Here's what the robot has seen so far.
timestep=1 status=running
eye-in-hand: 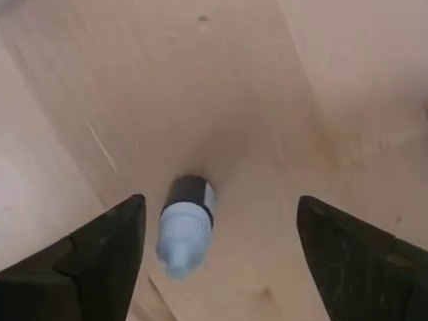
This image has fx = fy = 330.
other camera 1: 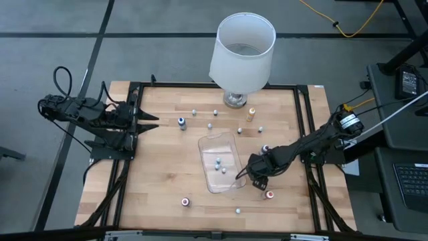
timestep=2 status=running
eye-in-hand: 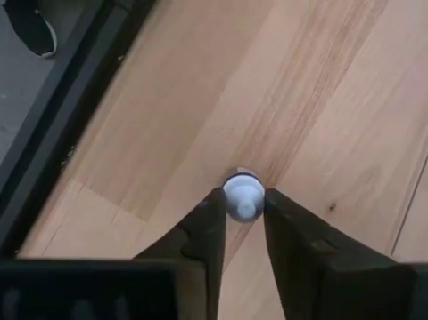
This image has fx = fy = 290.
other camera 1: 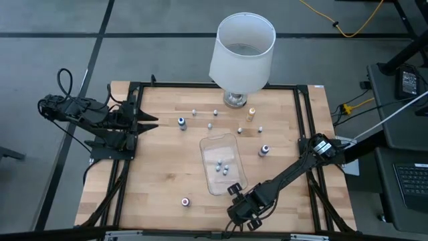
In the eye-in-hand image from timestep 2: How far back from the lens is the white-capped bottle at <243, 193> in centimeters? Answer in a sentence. The distance from the camera to the white-capped bottle at <243, 193> is 10.5 cm.
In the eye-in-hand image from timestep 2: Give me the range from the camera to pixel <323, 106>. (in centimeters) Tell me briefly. The camera sees pixel <323, 106> at a depth of 13.1 cm.
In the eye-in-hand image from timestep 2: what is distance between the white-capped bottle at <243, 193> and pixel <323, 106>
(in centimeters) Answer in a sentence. Measured point to point, the white-capped bottle at <243, 193> and pixel <323, 106> are 6.0 cm apart.
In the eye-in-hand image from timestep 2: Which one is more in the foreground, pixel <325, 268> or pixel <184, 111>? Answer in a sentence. Between pixel <325, 268> and pixel <184, 111>, the one more in the foreground is pixel <325, 268>.
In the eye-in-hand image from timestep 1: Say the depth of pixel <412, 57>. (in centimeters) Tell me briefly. The distance from the camera to pixel <412, 57> is 10.2 cm.
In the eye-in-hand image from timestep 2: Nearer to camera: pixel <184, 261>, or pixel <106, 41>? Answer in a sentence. Between pixel <184, 261> and pixel <106, 41>, the one more in the foreground is pixel <184, 261>.
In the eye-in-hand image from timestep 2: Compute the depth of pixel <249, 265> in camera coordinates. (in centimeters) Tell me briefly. Pixel <249, 265> sits 13.7 cm from the camera.
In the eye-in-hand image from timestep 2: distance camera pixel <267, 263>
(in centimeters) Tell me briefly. The image puts pixel <267, 263> at a depth of 13.7 cm.
